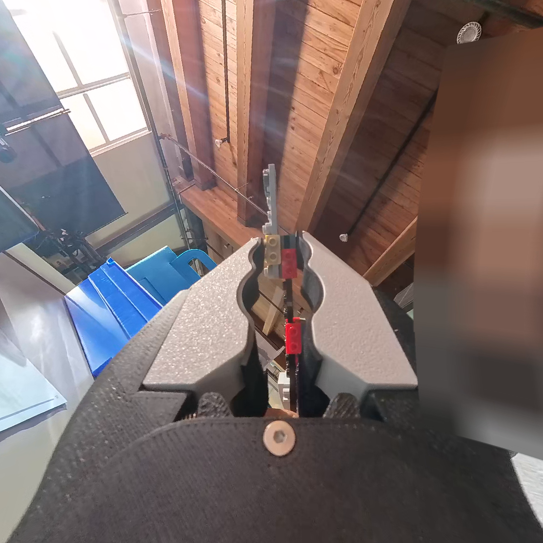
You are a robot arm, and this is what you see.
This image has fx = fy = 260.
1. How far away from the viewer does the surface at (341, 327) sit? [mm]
79 mm
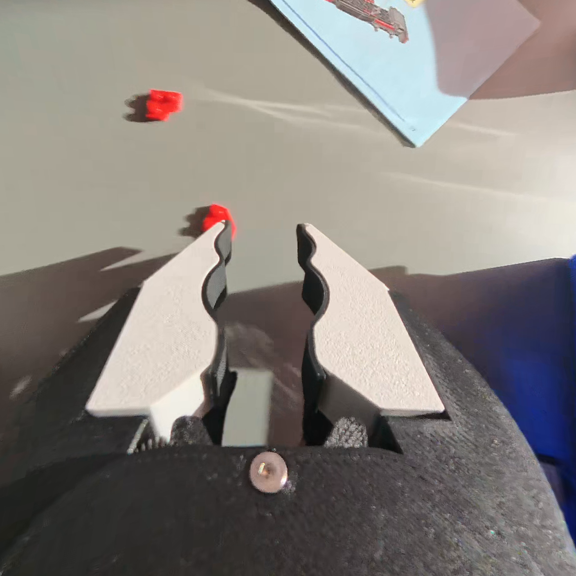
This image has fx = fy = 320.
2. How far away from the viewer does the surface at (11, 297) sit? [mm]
150 mm
